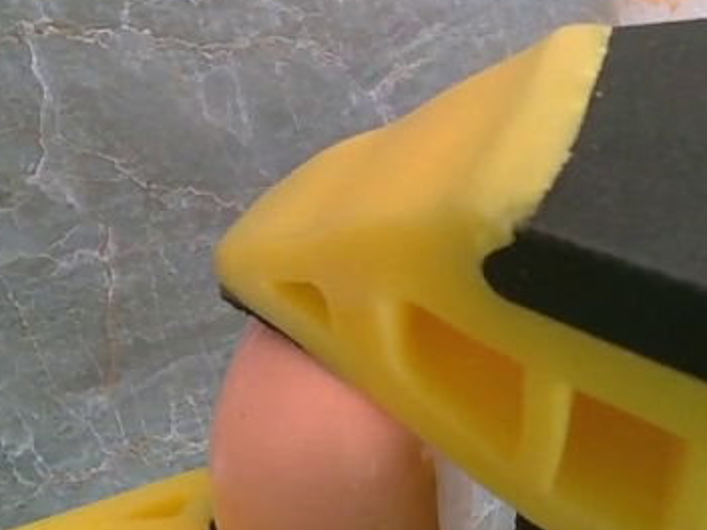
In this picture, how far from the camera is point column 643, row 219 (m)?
0.045 m
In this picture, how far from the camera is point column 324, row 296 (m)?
0.062 m
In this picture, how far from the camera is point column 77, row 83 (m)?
0.208 m
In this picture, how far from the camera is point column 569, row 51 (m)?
0.068 m
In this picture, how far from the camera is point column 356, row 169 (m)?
0.069 m
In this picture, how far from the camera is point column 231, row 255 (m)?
0.071 m
